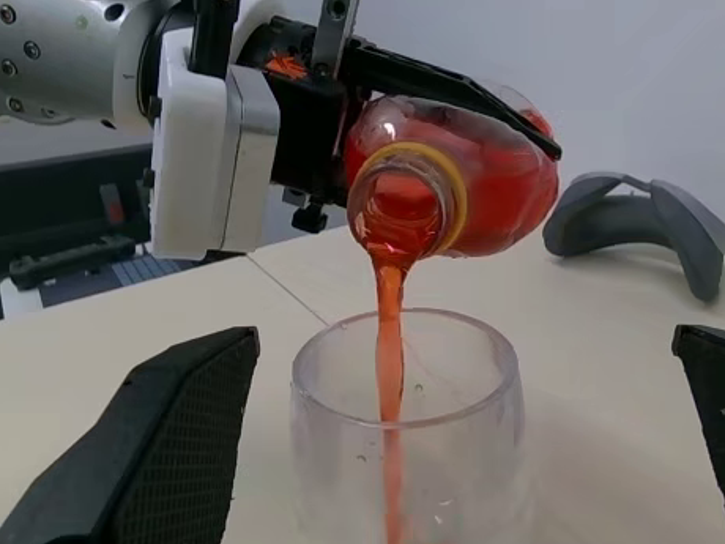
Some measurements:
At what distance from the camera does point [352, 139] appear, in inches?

~8in

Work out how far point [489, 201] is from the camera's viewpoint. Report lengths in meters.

~0.19m

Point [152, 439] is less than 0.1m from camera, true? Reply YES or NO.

YES

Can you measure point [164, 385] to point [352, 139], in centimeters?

~13cm

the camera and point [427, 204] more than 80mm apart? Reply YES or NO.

YES

